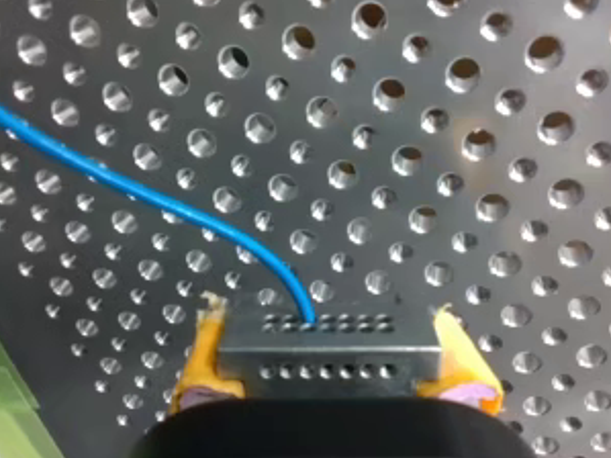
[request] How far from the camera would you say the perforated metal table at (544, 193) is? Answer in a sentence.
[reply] It's 0.175 meters away.
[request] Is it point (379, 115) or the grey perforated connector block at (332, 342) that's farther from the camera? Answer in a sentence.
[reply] Point (379, 115) lies farther out.
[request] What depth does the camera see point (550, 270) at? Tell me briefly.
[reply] Maybe 0.186 meters.
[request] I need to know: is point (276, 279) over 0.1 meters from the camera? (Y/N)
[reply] Y
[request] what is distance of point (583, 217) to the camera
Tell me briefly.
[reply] About 0.176 meters.
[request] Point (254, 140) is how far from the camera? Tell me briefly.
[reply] Somewhere near 0.187 meters.
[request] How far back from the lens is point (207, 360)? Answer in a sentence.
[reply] That's 0.113 meters.
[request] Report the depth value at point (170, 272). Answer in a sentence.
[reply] It's 0.221 meters away.
